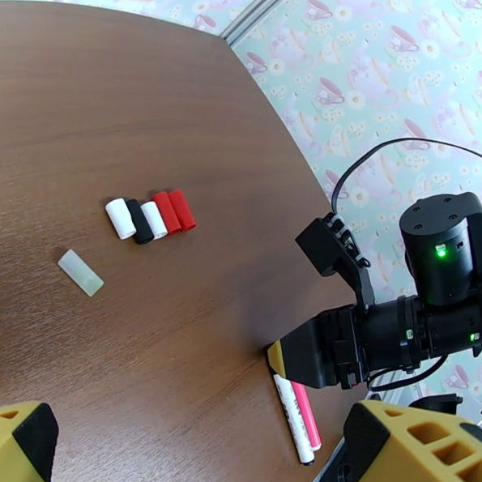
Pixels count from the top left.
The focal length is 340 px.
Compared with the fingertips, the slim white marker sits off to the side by 0.086 m right.
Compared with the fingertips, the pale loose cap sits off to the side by 0.093 m left.
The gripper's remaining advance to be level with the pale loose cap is 0.148 m.
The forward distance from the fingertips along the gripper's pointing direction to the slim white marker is 0.141 m.
